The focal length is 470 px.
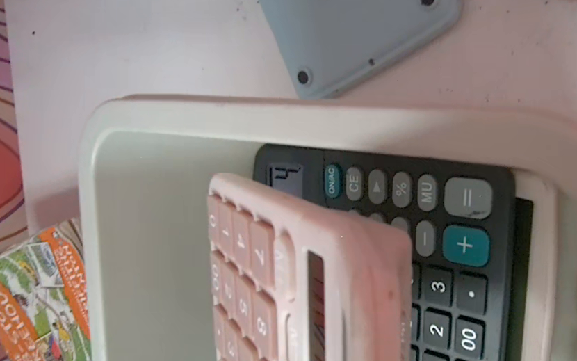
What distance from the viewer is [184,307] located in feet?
0.842

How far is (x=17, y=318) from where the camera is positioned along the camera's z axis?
1.660 ft

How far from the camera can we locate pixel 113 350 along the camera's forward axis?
233mm

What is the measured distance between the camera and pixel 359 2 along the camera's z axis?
272 millimetres

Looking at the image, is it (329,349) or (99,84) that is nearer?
(329,349)

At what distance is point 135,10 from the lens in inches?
16.93

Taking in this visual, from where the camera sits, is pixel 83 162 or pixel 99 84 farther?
pixel 99 84

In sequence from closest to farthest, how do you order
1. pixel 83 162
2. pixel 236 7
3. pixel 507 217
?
1. pixel 507 217
2. pixel 83 162
3. pixel 236 7

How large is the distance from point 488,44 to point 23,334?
0.488m

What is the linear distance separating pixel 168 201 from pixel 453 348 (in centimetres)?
15.6

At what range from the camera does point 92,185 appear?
0.220 meters

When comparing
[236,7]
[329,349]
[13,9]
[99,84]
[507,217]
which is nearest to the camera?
[329,349]

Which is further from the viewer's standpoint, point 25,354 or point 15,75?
point 15,75

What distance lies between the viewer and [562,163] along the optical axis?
0.095m

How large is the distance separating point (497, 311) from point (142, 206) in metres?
0.172

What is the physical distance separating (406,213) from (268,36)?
17.3 centimetres

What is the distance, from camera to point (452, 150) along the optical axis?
0.373ft

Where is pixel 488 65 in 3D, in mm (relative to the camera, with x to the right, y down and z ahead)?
(110, -59, 241)

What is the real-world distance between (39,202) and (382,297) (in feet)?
1.851

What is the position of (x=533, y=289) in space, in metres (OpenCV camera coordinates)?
(0.110, 0.046, 0.192)

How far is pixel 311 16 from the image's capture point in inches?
11.54

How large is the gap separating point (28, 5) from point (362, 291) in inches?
21.95

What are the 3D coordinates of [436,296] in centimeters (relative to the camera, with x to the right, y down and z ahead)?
(7.3, 5.4, 21.9)
